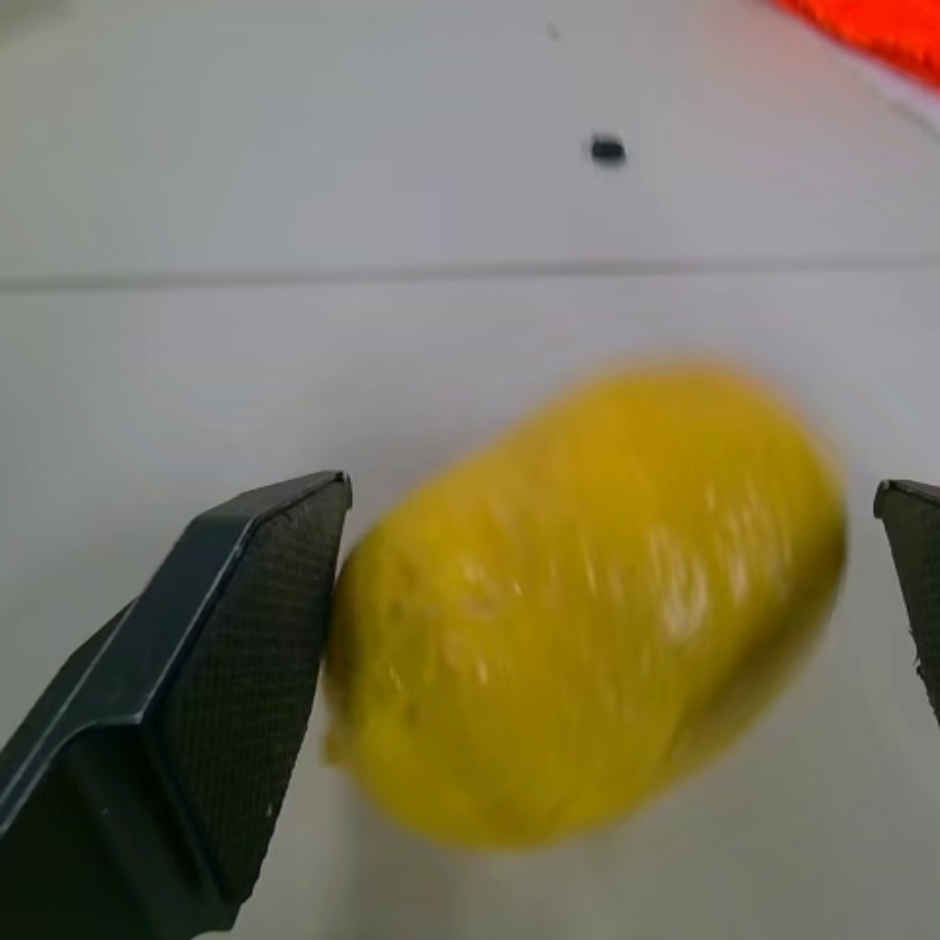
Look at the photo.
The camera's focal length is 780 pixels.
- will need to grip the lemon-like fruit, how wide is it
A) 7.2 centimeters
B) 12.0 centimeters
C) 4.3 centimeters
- C
